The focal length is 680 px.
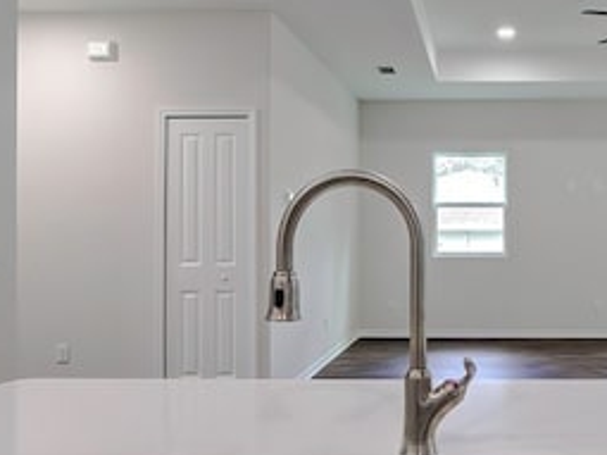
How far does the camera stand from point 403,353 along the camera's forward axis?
6648mm

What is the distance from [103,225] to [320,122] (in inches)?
79.1

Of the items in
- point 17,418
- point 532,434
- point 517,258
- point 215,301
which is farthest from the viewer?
point 517,258

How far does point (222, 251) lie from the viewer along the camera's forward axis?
487cm

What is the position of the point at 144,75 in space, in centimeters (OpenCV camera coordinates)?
(-101, -104, 498)

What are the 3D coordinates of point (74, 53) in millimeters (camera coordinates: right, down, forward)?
(-1460, -1179, 5077)

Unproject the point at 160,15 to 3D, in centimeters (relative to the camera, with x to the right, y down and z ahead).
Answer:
(-90, -144, 495)

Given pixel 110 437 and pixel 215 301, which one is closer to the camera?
pixel 110 437

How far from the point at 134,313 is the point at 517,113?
4.55 metres

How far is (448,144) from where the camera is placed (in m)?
7.46

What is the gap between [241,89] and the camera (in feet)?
15.7

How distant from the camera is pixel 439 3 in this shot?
17.0 ft

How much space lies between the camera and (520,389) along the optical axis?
1331 mm

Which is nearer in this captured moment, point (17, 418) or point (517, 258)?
point (17, 418)

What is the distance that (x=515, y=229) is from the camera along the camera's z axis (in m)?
7.25

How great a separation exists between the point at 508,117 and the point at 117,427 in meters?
6.75

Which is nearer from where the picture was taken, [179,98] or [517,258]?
[179,98]

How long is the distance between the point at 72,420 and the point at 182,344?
369cm

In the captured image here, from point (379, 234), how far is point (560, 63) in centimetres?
271

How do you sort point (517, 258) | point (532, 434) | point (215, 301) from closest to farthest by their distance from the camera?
point (532, 434), point (215, 301), point (517, 258)

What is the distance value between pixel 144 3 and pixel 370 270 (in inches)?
155

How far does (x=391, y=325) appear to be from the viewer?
25.1 ft

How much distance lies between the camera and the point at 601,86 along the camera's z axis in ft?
21.1
